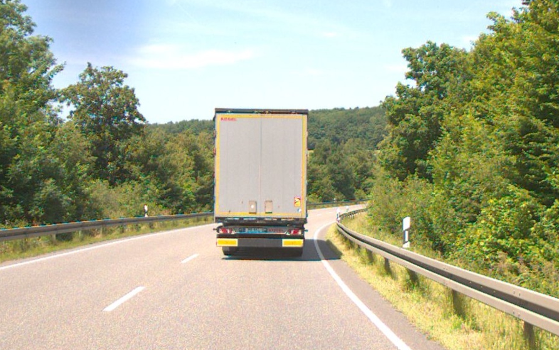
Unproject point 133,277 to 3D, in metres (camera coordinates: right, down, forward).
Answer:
(-3.06, 2.03, 21.09)

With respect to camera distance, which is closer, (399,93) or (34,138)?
(34,138)

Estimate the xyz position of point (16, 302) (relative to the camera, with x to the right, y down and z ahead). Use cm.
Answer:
(-405, 187, 1550)

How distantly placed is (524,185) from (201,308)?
442 inches

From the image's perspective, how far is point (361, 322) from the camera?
13515 mm

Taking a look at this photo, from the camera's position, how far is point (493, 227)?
22.0 m

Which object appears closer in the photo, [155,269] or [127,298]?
[127,298]

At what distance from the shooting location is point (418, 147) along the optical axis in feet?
211

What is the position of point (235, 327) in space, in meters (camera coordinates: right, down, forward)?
(-0.55, 1.83, 12.75)

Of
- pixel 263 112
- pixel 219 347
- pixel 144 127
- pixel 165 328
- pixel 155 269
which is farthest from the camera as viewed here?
pixel 144 127

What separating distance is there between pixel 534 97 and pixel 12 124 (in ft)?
77.0

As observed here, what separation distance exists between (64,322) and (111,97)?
2444 inches

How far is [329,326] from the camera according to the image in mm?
13010

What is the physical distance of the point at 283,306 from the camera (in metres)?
15.5

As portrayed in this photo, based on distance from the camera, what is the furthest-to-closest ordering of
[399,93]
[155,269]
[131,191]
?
[131,191] → [399,93] → [155,269]

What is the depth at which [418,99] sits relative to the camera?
5867 centimetres

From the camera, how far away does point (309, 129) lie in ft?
87.2

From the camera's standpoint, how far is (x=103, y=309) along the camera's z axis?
47.9 ft

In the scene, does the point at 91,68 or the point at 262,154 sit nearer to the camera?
the point at 262,154

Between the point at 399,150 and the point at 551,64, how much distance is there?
3764 centimetres

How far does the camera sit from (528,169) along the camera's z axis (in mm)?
22788

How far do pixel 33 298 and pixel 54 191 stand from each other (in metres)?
23.0

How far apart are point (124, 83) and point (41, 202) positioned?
3713cm
